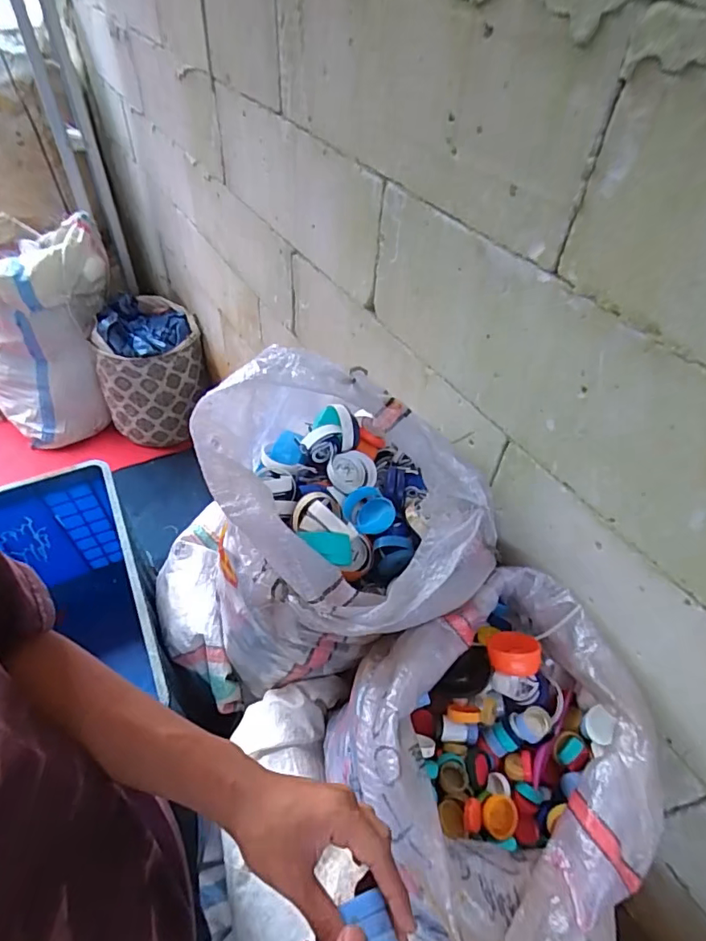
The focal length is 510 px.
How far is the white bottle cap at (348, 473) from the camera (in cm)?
72.7
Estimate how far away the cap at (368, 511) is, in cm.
70.1
